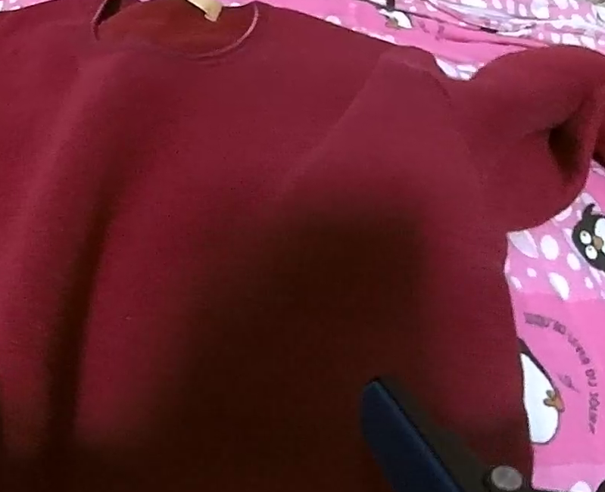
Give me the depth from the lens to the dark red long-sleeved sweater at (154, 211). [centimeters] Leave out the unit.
15.1

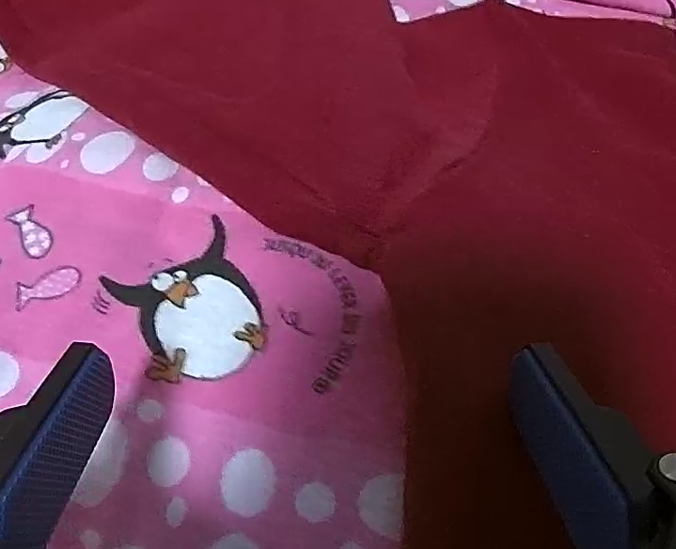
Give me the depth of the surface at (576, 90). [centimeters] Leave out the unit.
21.6

